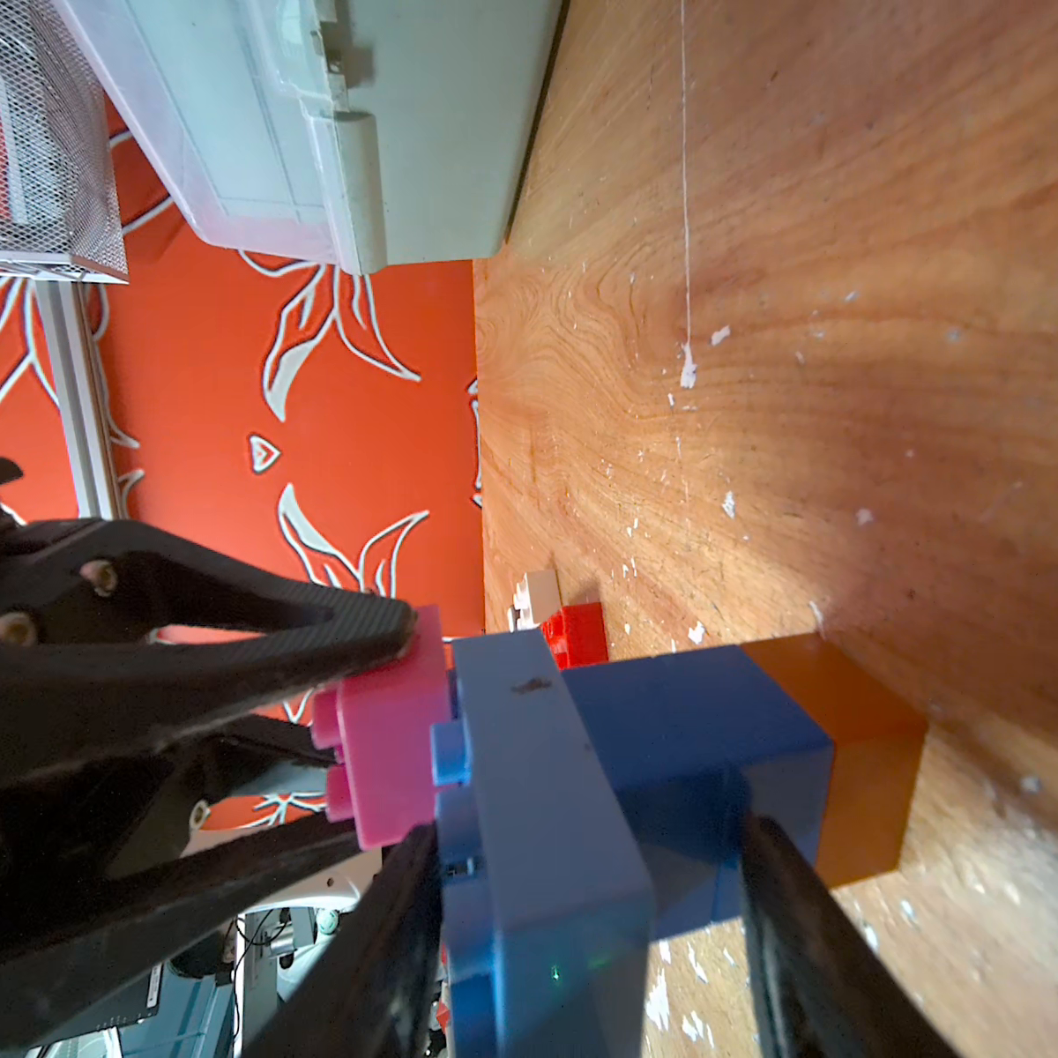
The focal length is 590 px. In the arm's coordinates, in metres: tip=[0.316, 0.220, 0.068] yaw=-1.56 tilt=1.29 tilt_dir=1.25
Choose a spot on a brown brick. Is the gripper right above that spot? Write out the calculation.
Brown brick: pixel (865, 759)
Where the gripper would land: (679, 836)
Error right in the image ≈ 0.006 m
Error up in the image ≈ 0.012 m
Image right, in the arm's axes = (cos(yaw), sin(yaw)) = (cos(-1.56), sin(-1.56)) = (0.011, -1.000)
Image up, in the arm's axes = (-sin(yaw), cos(yaw)) = (1.000, 0.011)
Move = error right × image right + error up × image up = 0.006 × (0.011, -1.000) + 0.012 × (1.000, 0.011) = (0.012, -0.006) m
Target = tip + move = (0.316, 0.220) + (0.012, -0.006) = (0.328, 0.214) m
Distance to move = √(0.012² + (-0.006)²) = 0.013 m
Lined up (within 0.02 m)? 0.013 < 0.02, so yes
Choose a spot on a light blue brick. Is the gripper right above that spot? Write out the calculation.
Light blue brick: pixel (545, 824)
Where the gripper would land: (679, 836)
Error right in the image ≈ 0.013 m (as if seen from straight overhead; perspective puts the point's pixel left of the landing spot)
Error up in the image ≈ 0.016 m
Image right, in the arm's axes = (cos(yaw), sin(yaw)) = (cos(-1.56), sin(-1.56)) = (0.011, -1.000)
Image up, in the arm's axes = (-sin(yaw), cos(yaw)) = (1.000, 0.011)
Move = error right × image right + error up × image up = 0.013 × (0.011, -1.000) + 0.016 × (1.000, 0.011) = (0.016, -0.013) m
Target = tip + move = (0.316, 0.220) + (0.016, -0.013) = (0.332, 0.207) m
Distance to move = √(0.016² + (-0.013)²) = 0.021 m
Lined up (within 0.02 m)? 0.021 ≥ 0.02, so no
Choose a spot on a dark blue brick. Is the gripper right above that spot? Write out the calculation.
Dark blue brick: pixel (681, 732)
Where the gripper would land: (679, 836)
Error right in the image ≈ -0.003 m
Error up in the image ≈ 0.016 m
Image right, in the arm's axes = (cos(yaw), sin(yaw)) = (cos(-1.56), sin(-1.56)) = (0.011, -1.000)
Image up, in the arm's axes = (-sin(yaw), cos(yaw)) = (1.000, 0.011)
Move = error right × image right + error up × image up = -0.003 × (0.011, -1.000) + 0.016 × (1.000, 0.011) = (0.016, 0.003) m
Target = tip + move = (0.316, 0.220) + (0.016, 0.003) = (0.332, 0.223) m
Distance to move = √(0.016² + 0.003²) = 0.016 m
Lined up (within 0.02 m)? 0.016 < 0.02, so yes
